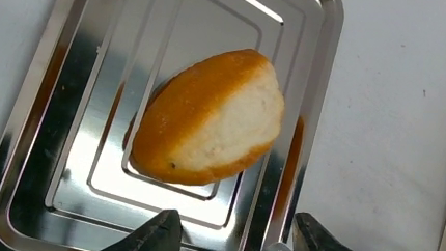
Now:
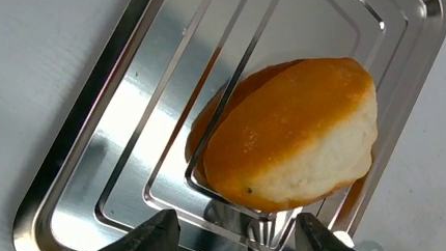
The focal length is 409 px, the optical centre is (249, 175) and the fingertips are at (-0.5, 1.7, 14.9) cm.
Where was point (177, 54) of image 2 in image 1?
[96, 67]
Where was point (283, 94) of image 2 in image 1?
[185, 81]
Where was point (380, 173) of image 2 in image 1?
[310, 146]
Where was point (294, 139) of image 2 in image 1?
[197, 113]
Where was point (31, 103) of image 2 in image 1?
out of view
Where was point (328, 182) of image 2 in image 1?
[240, 147]
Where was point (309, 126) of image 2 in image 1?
[208, 100]
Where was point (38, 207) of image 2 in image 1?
out of view
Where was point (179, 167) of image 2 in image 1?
[115, 160]
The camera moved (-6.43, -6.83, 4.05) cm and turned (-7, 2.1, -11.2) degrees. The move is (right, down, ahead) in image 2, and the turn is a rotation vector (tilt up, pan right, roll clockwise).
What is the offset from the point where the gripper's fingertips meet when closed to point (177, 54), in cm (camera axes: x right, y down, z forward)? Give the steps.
Same point in image 1: (96, 67)
Lens distortion: small
Without the rotation = (96, 67) rotated by (7, -2.1, 11.2) degrees = (102, -22)
Disparity in y = -22 - 54 = -76 px
Pixels from centre = -22 - 175 = -197 px
Depth = (focal length × move down - pixels from centre × move ahead) / disparity = (409 × (-6.83) - (-197) × 4.05) / (-76) = (-2793.47 - (-797.85)) / (-76) = -1995.62 / (-76) = 26.3 cm
Right of the camera = (x - centre x) × depth / focal length = (177 - 249) × 26.3 / 409 = -4.6 cm
Down from the camera = (y - centre y) × depth / focal length = (54 - 175) × 26.3 / 409 = -7.8 cm
From the fingertips = (right, down, depth) - fingertips = (-4.6, -7.8, 26.3) - (-0.5, 1.7, 14.9) = (-4.1, -9.5, 11.4) cm
If I closed now, would that point be between the fingertips? no
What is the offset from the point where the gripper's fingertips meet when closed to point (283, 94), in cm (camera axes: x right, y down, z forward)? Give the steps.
Same point in image 1: (185, 81)
Lens distortion: small
Without the rotation = (185, 81) rotated by (7, -2.1, 11.2) degrees = (192, 13)
Disparity in x = 192 - 283 = -91 px
Pixels from centre = 192 - 249 = -57 px
Depth = (focal length × move right - pixels from centre × move ahead) / disparity = (409 × (-6.43) - (-57) × 4.05) / (-91) = (-2629.87 - (-230.85)) / (-91) = -2399.02 / (-91) = 26.4 cm
Right of the camera = (x - centre x) × depth / focal length = (283 - 249) × 26.4 / 409 = 2.2 cm
Down from the camera = (y - centre y) × depth / focal length = (94 - 175) × 26.4 / 409 = -5.2 cm
From the fingertips = (right, down, depth) - fingertips = (2.2, -5.2, 26.4) - (-0.5, 1.7, 14.9) = (2.7, -6.9, 11.5) cm
If I closed now, would that point be between the fingertips? no
